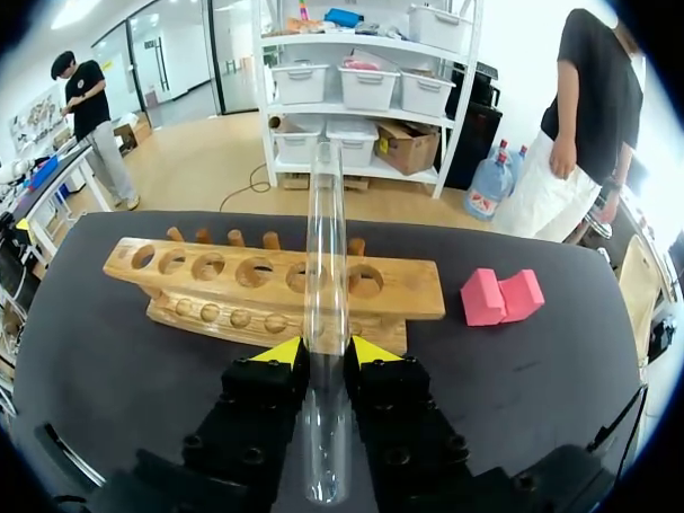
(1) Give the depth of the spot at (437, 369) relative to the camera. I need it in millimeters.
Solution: about 174 mm
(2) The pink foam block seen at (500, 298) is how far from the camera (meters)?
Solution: about 0.178 m
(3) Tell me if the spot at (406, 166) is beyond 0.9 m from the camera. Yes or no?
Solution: yes
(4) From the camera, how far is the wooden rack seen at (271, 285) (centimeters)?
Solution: about 12.0 cm
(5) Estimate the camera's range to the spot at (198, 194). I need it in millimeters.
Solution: about 1540 mm
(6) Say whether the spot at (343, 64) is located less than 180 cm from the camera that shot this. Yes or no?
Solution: yes
